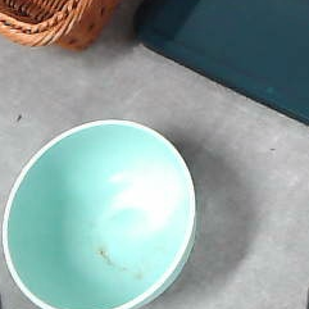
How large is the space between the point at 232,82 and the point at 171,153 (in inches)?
3.54

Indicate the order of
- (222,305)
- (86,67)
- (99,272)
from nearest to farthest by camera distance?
(222,305) → (99,272) → (86,67)

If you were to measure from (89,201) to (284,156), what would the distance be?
13.2 centimetres

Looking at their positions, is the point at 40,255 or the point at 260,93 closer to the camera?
the point at 40,255

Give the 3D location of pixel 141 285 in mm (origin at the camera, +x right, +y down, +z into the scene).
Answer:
(-8, 82, 362)

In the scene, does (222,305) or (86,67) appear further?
(86,67)

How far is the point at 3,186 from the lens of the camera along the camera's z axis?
43.0cm

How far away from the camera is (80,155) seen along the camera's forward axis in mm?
370

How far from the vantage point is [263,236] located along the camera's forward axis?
0.355 m

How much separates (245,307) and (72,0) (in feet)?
0.756

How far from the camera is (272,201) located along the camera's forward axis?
36.2 cm

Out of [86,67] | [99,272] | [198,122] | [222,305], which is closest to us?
[222,305]

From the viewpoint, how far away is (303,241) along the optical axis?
0.347 metres

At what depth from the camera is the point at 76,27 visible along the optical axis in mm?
420

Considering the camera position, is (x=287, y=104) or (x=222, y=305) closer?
(x=222, y=305)

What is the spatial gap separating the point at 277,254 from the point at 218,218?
44mm

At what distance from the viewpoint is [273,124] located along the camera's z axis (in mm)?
381

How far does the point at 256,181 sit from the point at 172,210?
0.191 feet

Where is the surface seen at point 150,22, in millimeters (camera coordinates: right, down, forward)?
(-3, -100, 441)

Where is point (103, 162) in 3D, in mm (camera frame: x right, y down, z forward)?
(-34, 5, 378)

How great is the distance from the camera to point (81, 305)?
33.1 centimetres

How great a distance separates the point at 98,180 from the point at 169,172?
0.051m

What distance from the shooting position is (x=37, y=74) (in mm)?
460
